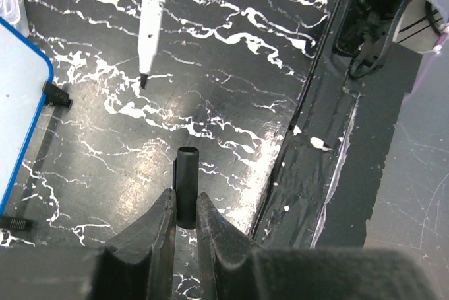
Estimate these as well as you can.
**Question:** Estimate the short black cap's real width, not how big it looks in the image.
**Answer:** 1.2 cm.

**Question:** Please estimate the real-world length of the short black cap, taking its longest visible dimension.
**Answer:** 4.2 cm.

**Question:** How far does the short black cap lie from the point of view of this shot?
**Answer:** 14.0 cm.

